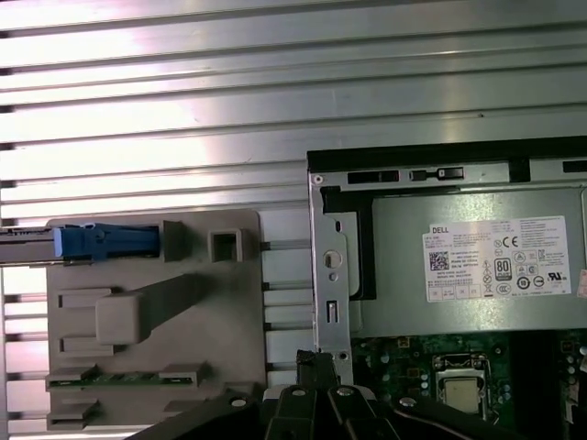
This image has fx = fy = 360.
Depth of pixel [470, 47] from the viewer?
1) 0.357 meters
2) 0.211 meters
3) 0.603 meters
1
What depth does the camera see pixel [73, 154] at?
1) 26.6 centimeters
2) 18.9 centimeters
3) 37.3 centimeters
3
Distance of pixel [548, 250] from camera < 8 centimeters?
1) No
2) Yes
1
